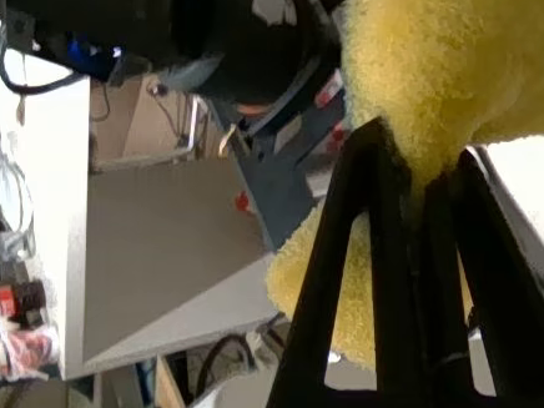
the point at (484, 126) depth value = 11.7 cm
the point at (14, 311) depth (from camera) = 163.8 cm
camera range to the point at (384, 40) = 11.3 cm
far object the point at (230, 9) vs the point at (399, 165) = The point at (230, 9)
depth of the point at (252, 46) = 48.2 cm
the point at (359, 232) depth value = 11.3 cm
